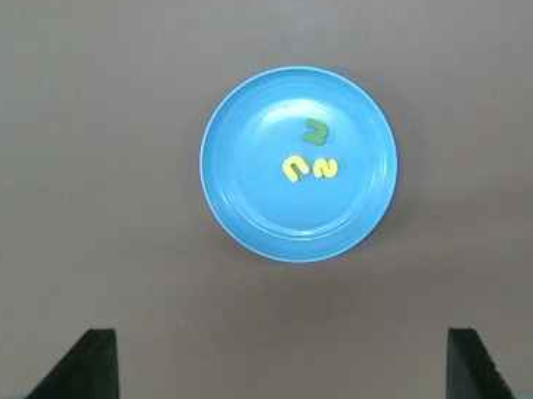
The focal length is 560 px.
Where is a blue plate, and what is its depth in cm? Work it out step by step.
Position in the image: (296, 155)
Opposite edges: (201, 164), (396, 164)
Size in the image = 396 - 201 = 195 px
Physical size ≈ 19.7 cm
Distance = focal length * physical size / size in the image = 560 * 19.7 / 195 = 56.6 cm
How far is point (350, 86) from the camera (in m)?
0.56
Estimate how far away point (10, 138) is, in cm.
59.1
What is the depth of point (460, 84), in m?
0.58
